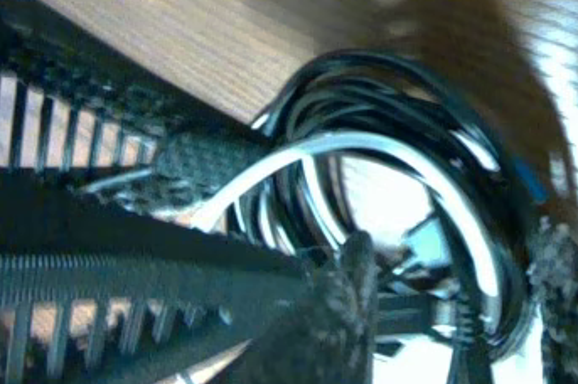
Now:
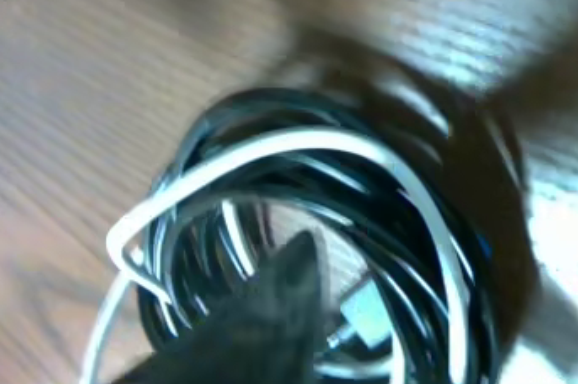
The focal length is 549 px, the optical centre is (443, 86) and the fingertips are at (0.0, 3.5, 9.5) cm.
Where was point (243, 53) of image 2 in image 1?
[349, 11]
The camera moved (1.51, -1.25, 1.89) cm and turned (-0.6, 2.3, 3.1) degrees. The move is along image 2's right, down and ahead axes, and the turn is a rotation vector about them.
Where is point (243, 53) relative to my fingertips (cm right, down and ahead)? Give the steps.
Match in image 1: (349, 11)
Lens distortion: small
Without the rotation = (349, 11) rotated by (0.6, -2.3, -3.1) degrees = (322, 10)
Parallax in x = 322 - 243 = 79 px
Pixels from centre = 322 - 443 = -121 px
Depth = (focal length * move right - pixels from centre * move ahead) / parallax = (549 * 1.51 - (-121) * 1.89) / 79 = (828.99 - (-228.69)) / 79 = 1057.68 / 79 = 13.4 cm
Right of the camera = (x - centre x) * depth / focal length = (243 - 443) * 13.4 / 549 = -4.9 cm
Down from the camera = (y - centre y) * depth / focal length = (53 - 86) * 13.4 / 549 = -0.8 cm
From the fingertips = (right, down, depth) - fingertips = (-4.9, -0.8, 13.4) - (0.0, 3.5, 9.5) = (-4.9, -4.3, 3.9) cm
Between the fingers? no
